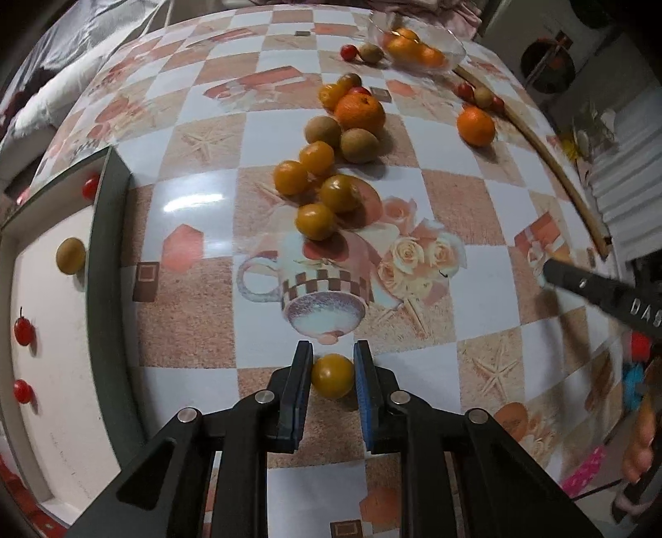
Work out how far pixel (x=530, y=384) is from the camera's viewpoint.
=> 14.4 centimeters.
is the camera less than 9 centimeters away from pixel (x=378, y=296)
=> No.
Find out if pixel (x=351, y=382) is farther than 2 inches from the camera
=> Yes.
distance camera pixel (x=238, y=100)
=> 16.9 centimeters.
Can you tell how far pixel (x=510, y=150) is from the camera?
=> 20.2 centimeters.
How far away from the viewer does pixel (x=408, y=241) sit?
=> 15.5 centimeters.
